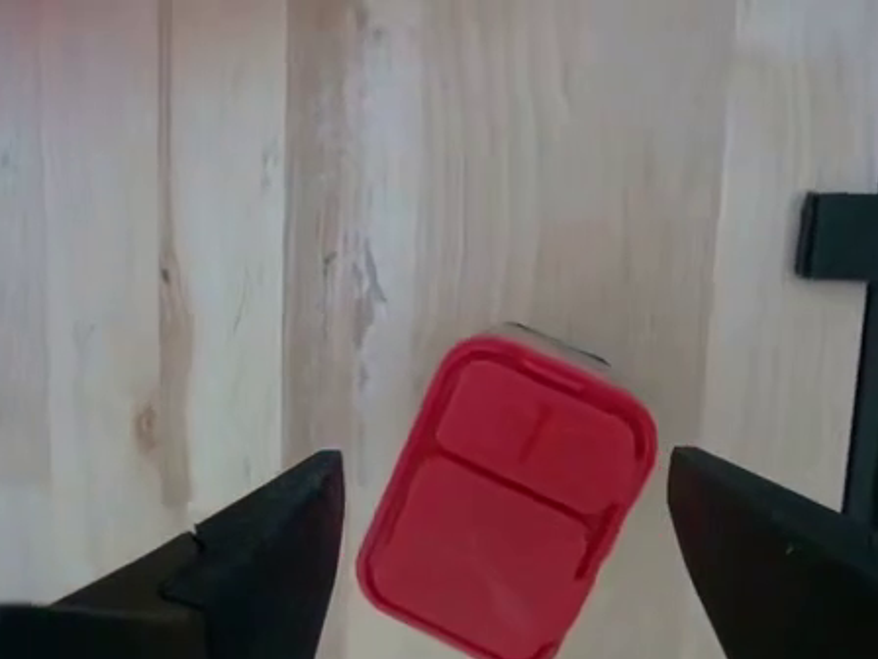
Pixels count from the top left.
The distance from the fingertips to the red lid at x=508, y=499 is 0.02m.
